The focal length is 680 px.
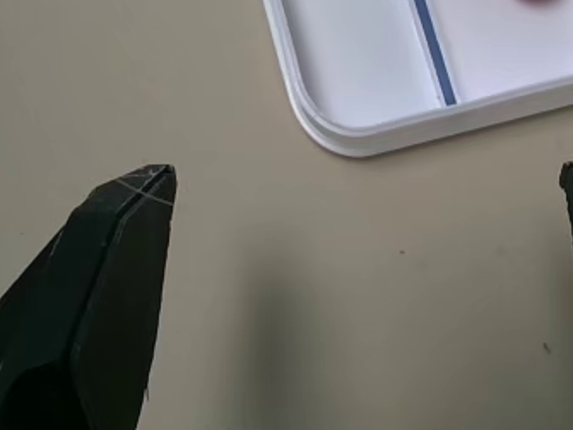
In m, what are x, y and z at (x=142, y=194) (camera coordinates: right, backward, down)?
(-0.023, -0.108, -0.003)

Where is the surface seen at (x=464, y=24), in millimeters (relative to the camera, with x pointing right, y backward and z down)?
(47, -172, -50)

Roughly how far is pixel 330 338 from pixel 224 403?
29mm

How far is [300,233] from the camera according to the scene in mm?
170

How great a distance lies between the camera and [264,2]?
6.96 inches

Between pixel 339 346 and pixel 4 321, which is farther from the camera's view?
pixel 339 346

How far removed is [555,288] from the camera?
164mm

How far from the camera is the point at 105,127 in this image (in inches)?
6.97

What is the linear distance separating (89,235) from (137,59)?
0.096m

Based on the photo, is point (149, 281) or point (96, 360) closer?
point (96, 360)

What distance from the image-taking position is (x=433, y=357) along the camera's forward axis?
16.4 centimetres

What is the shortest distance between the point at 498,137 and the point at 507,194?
0.049 ft

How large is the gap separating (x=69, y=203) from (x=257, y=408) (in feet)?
0.227

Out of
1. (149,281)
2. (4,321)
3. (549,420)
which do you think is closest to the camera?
(4,321)

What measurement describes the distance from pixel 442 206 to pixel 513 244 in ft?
0.065

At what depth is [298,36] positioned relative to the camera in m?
0.175

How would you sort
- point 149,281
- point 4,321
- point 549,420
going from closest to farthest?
point 4,321
point 149,281
point 549,420

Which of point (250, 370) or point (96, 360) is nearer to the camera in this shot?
point (96, 360)

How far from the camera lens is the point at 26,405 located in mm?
77

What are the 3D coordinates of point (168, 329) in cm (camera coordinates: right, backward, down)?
(-2.8, -16.8, 2.7)

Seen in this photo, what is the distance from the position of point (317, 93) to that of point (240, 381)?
0.073 metres

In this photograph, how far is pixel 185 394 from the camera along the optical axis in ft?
0.543

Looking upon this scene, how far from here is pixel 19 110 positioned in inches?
7.05
